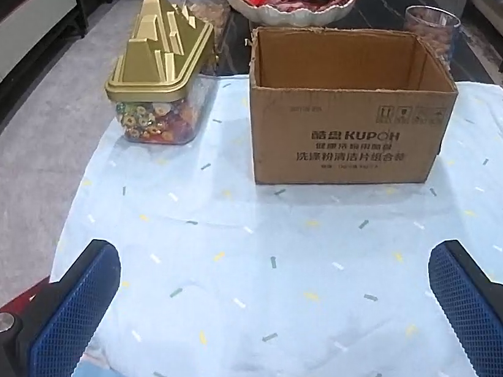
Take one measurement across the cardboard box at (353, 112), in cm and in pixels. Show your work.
Physical span: about 20.6 cm
Edges: (353, 30), (353, 182)
Span in the image = 182 - 30 = 152 px
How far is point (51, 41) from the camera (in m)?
1.474
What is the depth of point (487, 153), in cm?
52.3
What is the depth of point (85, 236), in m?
0.420
